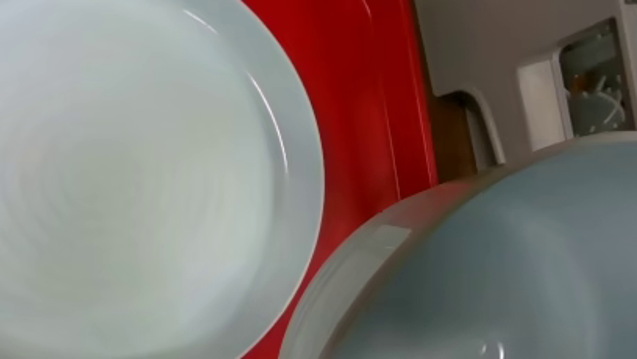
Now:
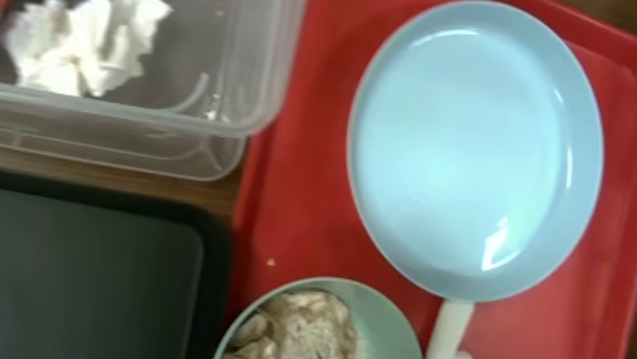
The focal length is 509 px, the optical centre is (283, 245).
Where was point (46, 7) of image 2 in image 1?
out of view
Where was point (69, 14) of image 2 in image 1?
out of view
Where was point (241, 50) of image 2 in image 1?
out of view
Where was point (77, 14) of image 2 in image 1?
out of view
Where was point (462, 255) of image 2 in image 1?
[156, 321]
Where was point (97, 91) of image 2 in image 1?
out of view
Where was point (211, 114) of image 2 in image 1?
out of view
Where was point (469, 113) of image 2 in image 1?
[72, 111]
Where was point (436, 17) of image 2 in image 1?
out of view
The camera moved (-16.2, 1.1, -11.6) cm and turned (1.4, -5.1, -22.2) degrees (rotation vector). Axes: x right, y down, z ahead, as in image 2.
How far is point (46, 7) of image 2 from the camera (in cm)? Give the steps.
In image 1: out of view, so can't triangulate
Depth ≈ 22.9 cm
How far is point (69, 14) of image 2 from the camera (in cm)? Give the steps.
In image 1: out of view, so can't triangulate
Depth ≈ 23.3 cm
